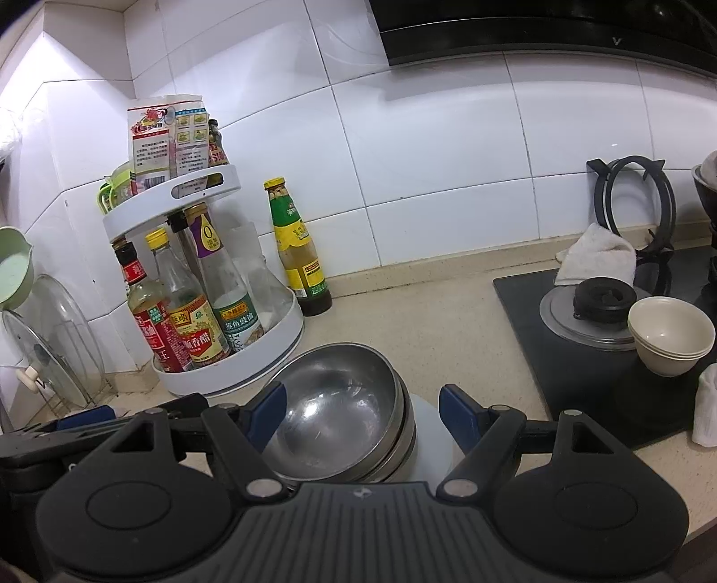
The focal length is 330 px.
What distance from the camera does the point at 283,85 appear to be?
0.507 metres

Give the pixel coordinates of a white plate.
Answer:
(430,435)

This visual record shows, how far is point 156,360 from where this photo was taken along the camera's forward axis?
0.495 meters

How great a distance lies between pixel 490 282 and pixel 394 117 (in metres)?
0.342

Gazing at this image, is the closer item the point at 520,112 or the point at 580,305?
the point at 580,305

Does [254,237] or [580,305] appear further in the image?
[254,237]

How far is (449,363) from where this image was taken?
1.319ft

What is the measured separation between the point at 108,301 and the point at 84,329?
8.2 centimetres

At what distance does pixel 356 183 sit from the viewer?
58.6 centimetres

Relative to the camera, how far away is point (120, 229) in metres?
0.365

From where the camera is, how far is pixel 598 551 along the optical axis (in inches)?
1.29

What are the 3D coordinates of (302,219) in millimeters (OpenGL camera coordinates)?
(-117, 182, -631)

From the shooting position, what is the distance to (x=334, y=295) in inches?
26.80

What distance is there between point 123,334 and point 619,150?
3.371ft

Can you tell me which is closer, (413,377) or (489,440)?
(489,440)

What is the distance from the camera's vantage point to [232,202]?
0.630 metres

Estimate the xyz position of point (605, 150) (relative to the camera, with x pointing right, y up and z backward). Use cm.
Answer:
(47.5, 31.7, -46.7)

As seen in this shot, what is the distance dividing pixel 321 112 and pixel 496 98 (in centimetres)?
31.9
